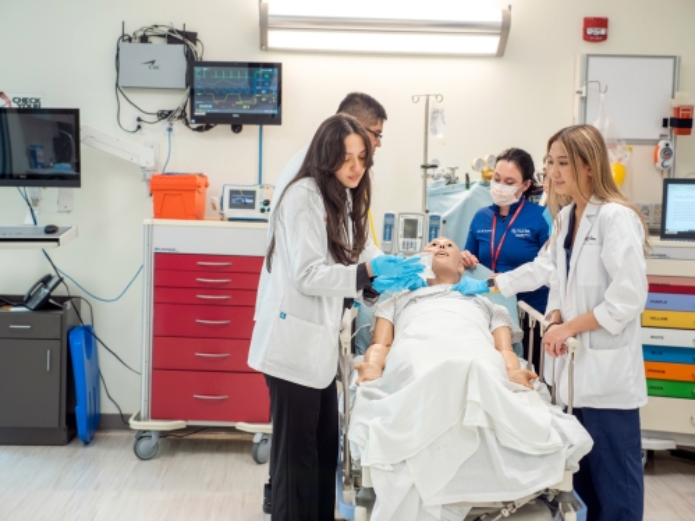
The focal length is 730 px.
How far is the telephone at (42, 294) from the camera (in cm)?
374.4
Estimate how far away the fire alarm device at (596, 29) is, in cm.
391.8
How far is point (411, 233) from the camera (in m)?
3.31
